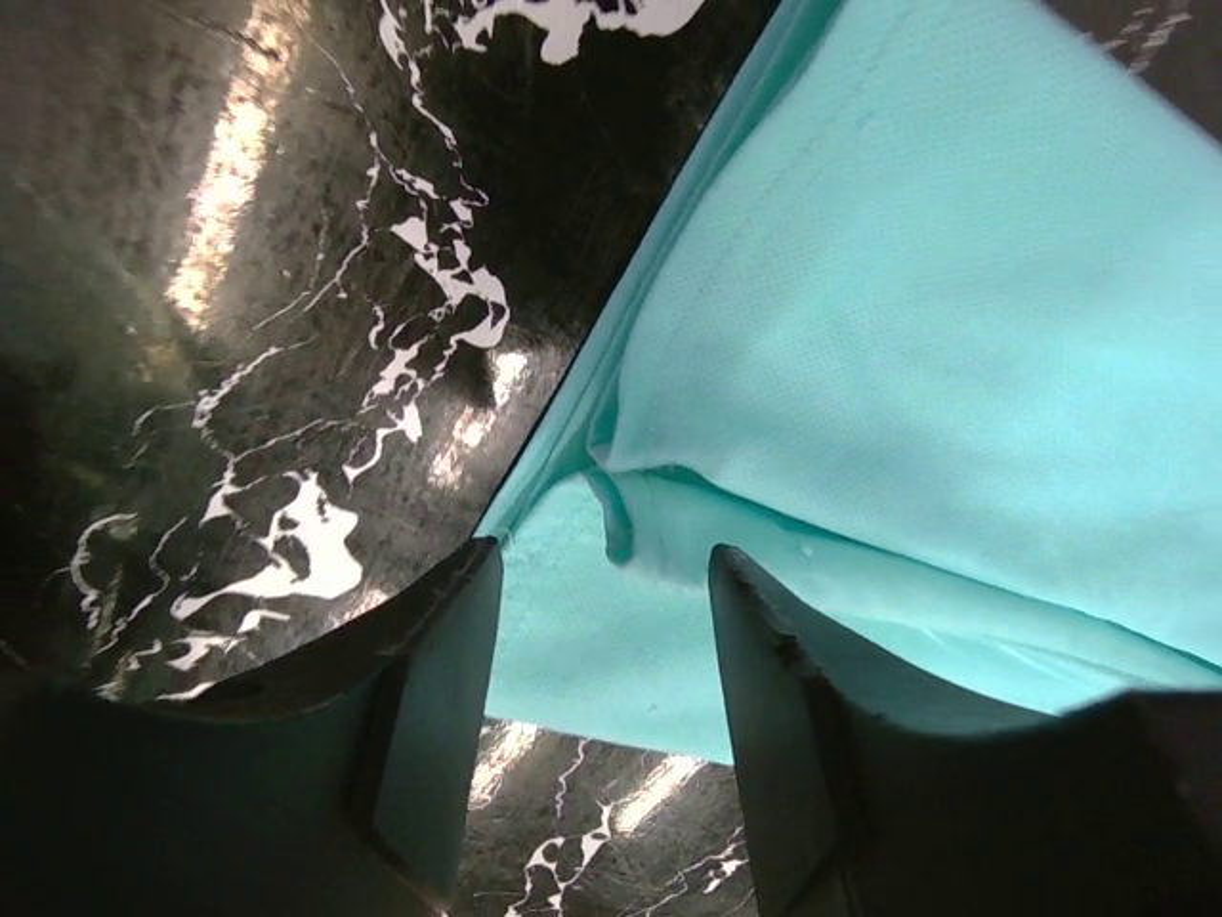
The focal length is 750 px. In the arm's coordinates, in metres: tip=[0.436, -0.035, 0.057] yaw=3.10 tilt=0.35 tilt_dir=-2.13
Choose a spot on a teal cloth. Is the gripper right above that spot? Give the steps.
Teal cloth: pixel (902, 358)
Going straight down, the gripper lands at: (582, 475)
Error right in the image ≈ 0.078 m
Error up in the image ≈ 0.024 m
Image right, in the arm's axes = (cos(yaw), sin(yaw)) = (cos(3.10), sin(3.10)) = (-0.999, 0.042)
Image up, in the arm's axes = (-sin(yaw), cos(yaw)) = (-0.042, -0.999)
Move = error right · image right + error up · image up = 0.078 · (-0.999, 0.042) + 0.024 · (-0.042, -0.999) = (-0.079, -0.021) m
Target = tip + move = (0.436, -0.035) + (-0.079, -0.021) = (0.357, -0.056) m
Distance to move = √((-0.079)² + (-0.021)²) = 0.082 m
Lined up (within 0.02 m)? 0.082 ≥ 0.02, so no
